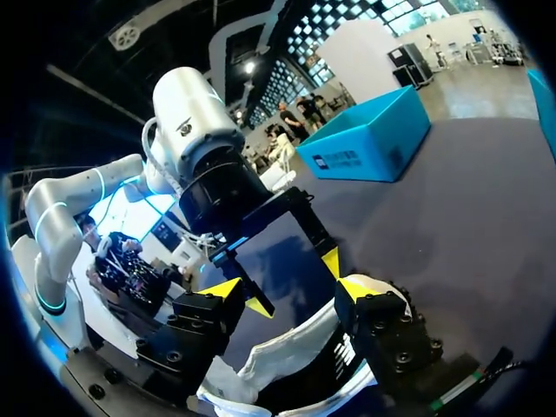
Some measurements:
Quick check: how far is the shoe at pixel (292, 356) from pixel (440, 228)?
approximately 25.5cm
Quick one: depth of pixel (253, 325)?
approximately 30.6cm
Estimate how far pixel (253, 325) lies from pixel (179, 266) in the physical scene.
approximately 428.0cm
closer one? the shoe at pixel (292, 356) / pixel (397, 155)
the shoe at pixel (292, 356)
